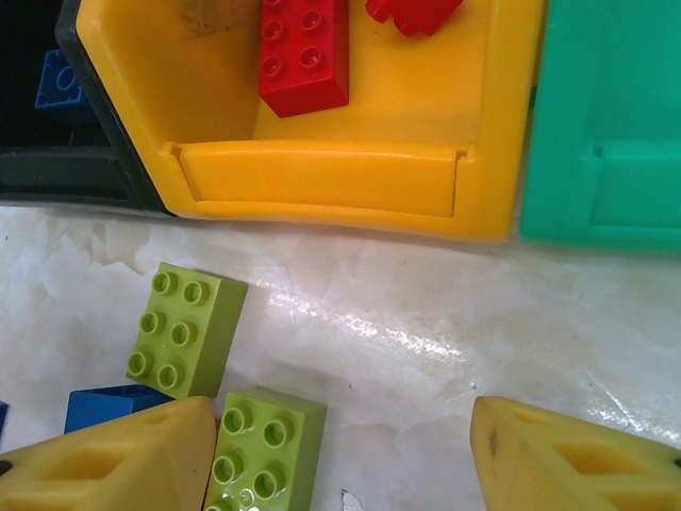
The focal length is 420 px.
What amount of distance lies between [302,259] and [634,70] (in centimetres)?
13.3

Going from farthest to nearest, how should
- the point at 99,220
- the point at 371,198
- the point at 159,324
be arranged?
1. the point at 99,220
2. the point at 159,324
3. the point at 371,198

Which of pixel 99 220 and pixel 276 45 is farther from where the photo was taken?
pixel 99 220

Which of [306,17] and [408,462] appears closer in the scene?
[408,462]

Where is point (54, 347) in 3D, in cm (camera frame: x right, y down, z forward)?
(-14.4, 4.4, 20.8)

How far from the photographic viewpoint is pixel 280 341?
0.166m

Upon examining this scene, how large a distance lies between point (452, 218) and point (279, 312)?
8.2 centimetres

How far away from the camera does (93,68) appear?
126 millimetres

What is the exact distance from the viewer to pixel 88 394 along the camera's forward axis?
6.04 inches

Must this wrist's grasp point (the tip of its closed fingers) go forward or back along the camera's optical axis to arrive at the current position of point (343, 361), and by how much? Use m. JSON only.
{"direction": "forward", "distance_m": 0.062}

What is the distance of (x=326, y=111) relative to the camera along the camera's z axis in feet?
0.572

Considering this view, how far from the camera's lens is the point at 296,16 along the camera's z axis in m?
0.164

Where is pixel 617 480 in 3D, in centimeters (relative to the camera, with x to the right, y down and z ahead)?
(3.9, 3.1, 5.9)

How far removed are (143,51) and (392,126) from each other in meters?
0.089

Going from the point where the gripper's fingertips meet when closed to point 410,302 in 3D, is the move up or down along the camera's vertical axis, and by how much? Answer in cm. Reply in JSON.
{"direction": "up", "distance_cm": 2.0}

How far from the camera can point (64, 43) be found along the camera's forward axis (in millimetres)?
123

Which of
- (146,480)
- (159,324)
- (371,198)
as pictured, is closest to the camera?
(146,480)

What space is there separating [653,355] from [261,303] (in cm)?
13.5

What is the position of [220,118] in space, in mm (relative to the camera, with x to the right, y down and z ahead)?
(-47, -55, 163)

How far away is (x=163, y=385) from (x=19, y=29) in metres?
0.190

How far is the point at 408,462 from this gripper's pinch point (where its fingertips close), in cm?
6.2

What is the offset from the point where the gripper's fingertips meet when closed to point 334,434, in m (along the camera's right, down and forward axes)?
(-0.003, 0.028, 0.058)

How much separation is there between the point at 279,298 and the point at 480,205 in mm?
89

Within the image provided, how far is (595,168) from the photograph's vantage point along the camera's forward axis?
0.309 feet

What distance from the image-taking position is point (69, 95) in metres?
0.205

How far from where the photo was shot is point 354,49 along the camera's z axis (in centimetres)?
17.6

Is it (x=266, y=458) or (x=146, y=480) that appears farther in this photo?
(x=266, y=458)
